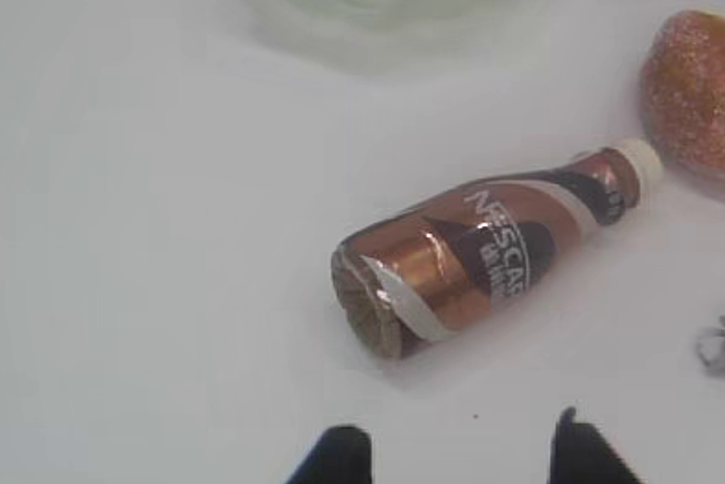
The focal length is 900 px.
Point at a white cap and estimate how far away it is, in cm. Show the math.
Location: (635, 151)
Endpoints: (627, 138), (654, 187)
Span in the image = sqrt((654 - 627)**2 + (187 - 138)**2) = 56 px
Physical span ~ 2.7 cm
Depth = focal length * physical span / span in the image = 900 * 2.7 / 56 = 43.4 cm
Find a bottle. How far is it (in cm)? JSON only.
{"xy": [431, 271], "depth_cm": 37.2}
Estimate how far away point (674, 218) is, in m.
0.465
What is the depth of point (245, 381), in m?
0.404
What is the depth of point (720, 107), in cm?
44.2
